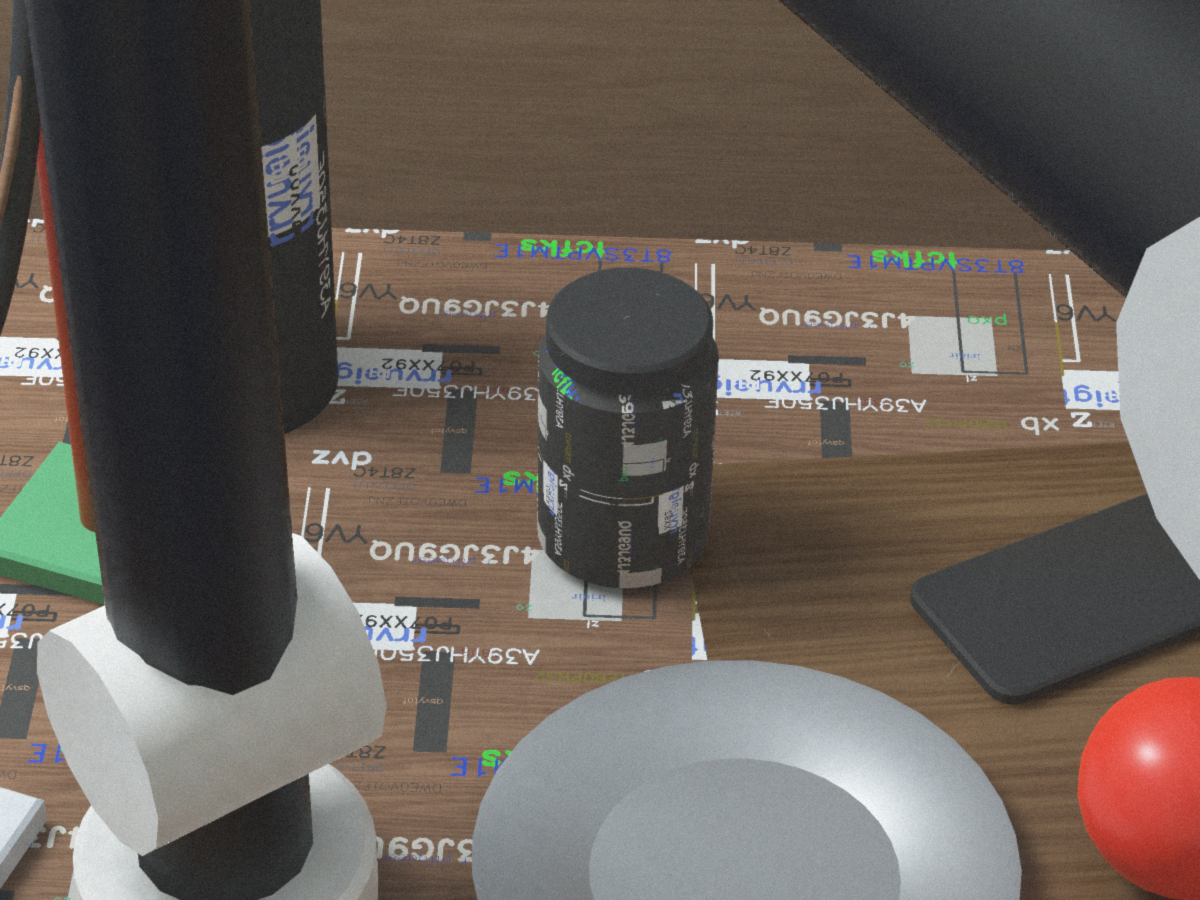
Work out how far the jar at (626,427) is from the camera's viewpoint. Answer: 1.256 meters
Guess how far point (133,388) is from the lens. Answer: 0.990 meters
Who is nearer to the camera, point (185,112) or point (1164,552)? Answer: Point (185,112)
